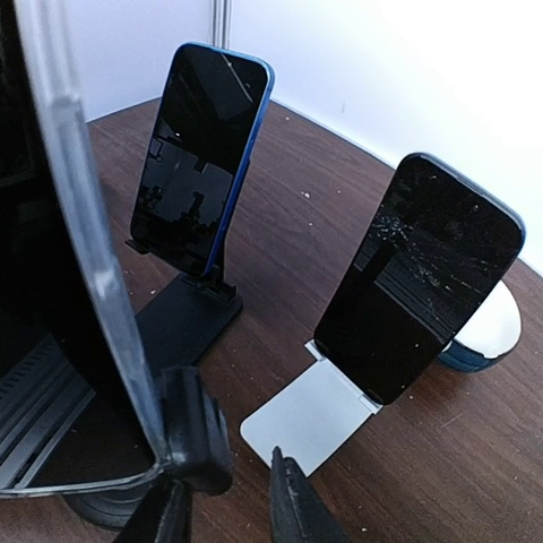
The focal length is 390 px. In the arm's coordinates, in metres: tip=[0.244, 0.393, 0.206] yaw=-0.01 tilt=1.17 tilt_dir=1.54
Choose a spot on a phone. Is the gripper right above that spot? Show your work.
Phone: at (440, 242)
Where the gripper would land: (230, 474)
Error right in the image ~ 0.102 m
Error up in the image ~ 0.096 m
Image right, in the arm's axes = (cos(yaw), sin(yaw)) = (cos(-0.01), sin(-0.01)) = (1.000, -0.010)
Image up, in the arm's axes = (-sin(yaw), cos(yaw)) = (0.010, 1.000)
Move = error right * image right + error up * image up = 0.102 * (1.000, -0.010) + 0.096 * (0.010, 1.000) = (0.103, 0.095) m
Goal = tip + move = (0.244, 0.393) + (0.103, 0.095) = (0.347, 0.488) m
Length of the move = sqrt(0.103**2 + 0.095**2) = 0.140 m
Lined up (within 0.02 m)? 0.140 >= 0.02, so no
